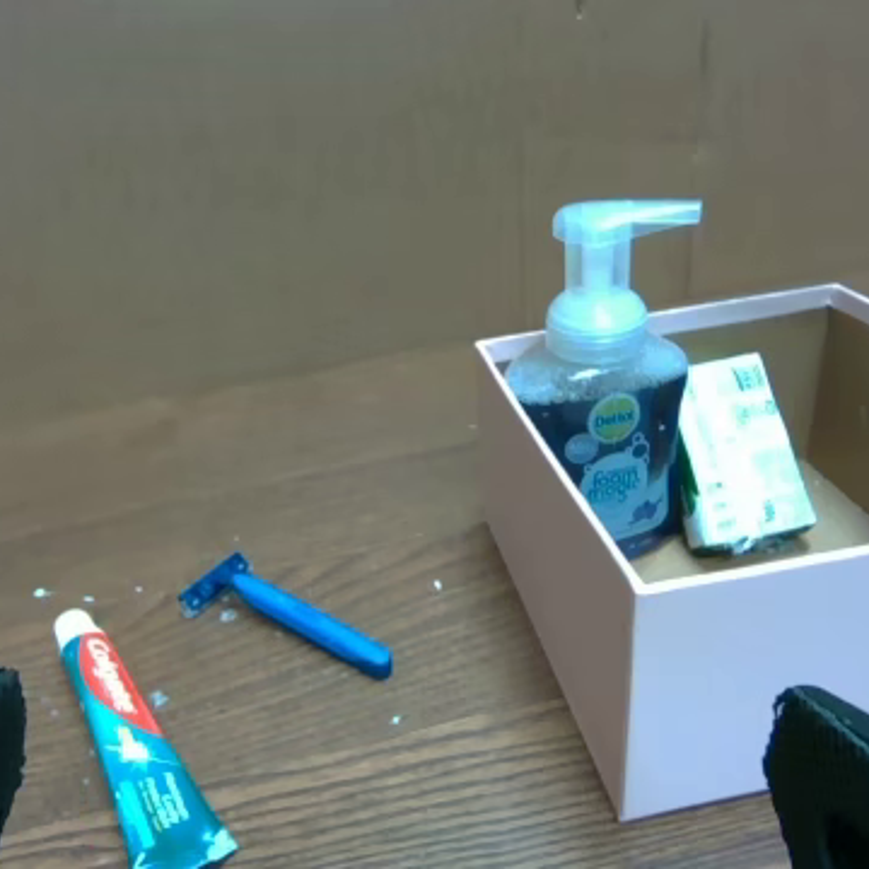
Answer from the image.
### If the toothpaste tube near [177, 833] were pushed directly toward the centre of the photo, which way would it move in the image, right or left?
right

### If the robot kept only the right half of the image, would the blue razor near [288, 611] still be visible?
no

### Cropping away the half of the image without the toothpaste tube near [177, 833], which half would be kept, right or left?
left

